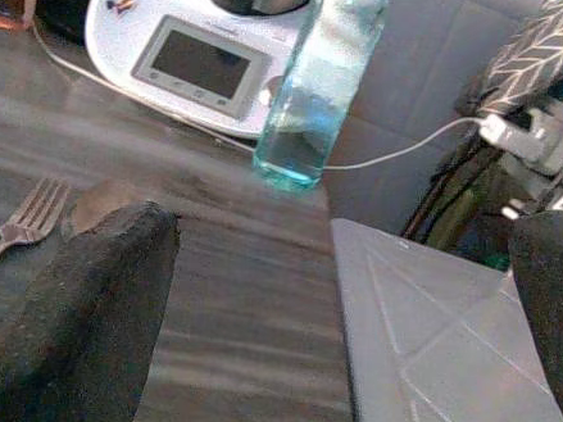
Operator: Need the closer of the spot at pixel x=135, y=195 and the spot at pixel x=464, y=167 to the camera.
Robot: The spot at pixel x=135, y=195.
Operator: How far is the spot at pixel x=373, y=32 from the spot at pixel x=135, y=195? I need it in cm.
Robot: 24.4 cm.
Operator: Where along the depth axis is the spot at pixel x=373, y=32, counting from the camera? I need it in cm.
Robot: 43.5 cm.
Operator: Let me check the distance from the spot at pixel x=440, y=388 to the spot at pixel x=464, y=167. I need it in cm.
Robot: 49.2 cm.
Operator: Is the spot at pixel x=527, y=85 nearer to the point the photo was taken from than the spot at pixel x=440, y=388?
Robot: No.
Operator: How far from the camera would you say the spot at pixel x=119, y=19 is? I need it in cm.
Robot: 54.3 cm.
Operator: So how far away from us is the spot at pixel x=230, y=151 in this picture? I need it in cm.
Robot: 53.2 cm.
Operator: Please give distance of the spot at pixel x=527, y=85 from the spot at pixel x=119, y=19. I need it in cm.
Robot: 48.5 cm.
